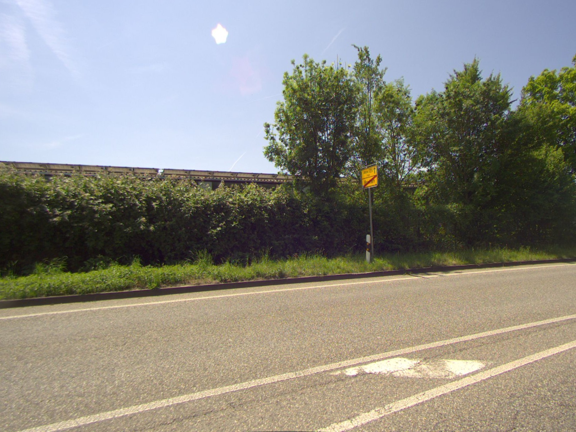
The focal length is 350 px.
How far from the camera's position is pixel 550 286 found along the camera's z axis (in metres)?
7.95

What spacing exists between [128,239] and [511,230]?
66.1 feet

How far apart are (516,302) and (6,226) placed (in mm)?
12002

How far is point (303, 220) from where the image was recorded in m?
12.3

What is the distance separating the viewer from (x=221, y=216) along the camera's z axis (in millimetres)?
11005

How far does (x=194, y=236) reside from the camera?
1047cm

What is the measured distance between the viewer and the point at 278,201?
11.9m

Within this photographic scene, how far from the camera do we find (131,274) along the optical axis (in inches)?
287

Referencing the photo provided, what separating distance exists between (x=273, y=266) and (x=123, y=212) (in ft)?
13.8

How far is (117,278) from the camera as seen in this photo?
7.30 m

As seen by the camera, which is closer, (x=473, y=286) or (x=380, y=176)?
(x=473, y=286)

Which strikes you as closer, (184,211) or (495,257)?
(184,211)

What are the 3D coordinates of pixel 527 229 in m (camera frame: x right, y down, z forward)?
(13.51, 0.72, 19.95)

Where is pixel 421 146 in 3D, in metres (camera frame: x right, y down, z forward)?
(7.06, -3.53, 18.75)

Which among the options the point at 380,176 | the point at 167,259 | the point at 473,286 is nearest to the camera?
the point at 473,286

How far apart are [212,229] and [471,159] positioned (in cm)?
1429

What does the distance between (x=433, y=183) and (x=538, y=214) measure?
6.05 m

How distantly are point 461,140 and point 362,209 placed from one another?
7.16 m

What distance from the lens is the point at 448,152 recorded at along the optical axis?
69.0 ft

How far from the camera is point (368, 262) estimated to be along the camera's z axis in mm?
10073

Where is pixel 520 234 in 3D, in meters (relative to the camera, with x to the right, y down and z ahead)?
(13.43, 1.03, 20.38)

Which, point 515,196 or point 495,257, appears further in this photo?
point 515,196

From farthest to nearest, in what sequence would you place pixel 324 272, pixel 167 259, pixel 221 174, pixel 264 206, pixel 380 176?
pixel 221 174 → pixel 380 176 → pixel 264 206 → pixel 167 259 → pixel 324 272
